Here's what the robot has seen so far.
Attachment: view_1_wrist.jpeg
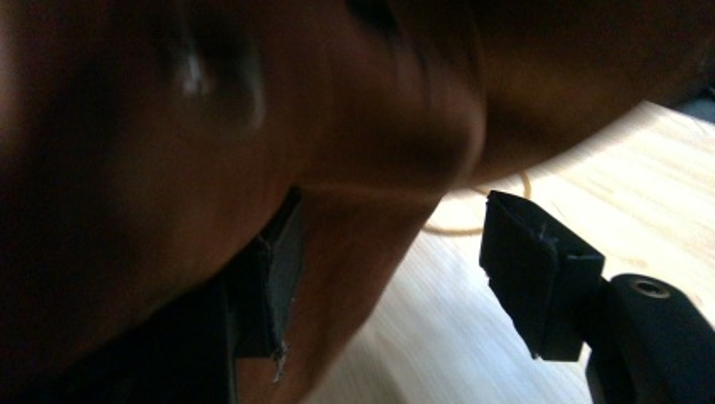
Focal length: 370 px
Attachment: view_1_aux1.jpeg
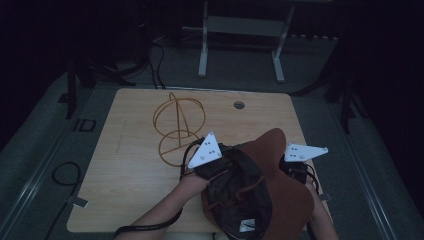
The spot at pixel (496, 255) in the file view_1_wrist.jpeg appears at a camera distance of 0.091 m.
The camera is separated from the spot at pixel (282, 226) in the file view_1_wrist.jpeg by 0.081 m.
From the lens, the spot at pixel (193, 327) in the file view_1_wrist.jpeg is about 0.060 m away.
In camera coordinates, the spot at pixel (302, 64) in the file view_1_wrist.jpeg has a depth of 0.083 m.
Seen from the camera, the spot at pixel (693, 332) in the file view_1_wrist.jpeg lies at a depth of 0.055 m.
